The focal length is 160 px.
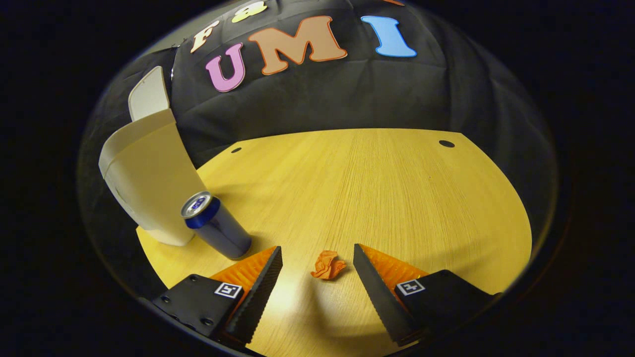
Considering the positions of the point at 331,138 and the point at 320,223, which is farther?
the point at 331,138

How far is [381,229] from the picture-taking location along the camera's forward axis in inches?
8.24

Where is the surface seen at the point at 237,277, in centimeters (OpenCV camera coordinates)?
(-5.2, 6.7, 9.3)

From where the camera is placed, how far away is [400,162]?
33.7cm

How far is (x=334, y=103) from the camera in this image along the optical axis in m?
0.570

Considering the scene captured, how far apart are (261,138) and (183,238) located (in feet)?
2.195

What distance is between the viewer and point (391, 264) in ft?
0.348

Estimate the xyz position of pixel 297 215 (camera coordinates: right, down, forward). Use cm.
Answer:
(-2.2, 4.1, 26.7)

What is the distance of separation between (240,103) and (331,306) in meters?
0.929

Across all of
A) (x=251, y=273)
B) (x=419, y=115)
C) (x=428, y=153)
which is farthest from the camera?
(x=419, y=115)

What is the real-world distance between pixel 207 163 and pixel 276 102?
461 millimetres

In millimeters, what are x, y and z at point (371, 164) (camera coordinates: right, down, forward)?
(137, -76, 352)

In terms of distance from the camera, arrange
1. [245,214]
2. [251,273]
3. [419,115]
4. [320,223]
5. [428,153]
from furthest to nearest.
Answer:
[419,115] → [428,153] → [245,214] → [320,223] → [251,273]

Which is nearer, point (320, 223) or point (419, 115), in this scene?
point (320, 223)

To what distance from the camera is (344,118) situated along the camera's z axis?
61.0cm

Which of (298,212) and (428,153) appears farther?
(428,153)

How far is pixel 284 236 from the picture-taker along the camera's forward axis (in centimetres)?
23.4

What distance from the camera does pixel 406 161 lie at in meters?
0.337

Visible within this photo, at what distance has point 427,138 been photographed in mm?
430

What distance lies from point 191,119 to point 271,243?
3.834ft

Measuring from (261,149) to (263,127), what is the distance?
244 mm

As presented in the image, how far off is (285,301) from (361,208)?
191mm

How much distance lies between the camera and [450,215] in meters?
0.189
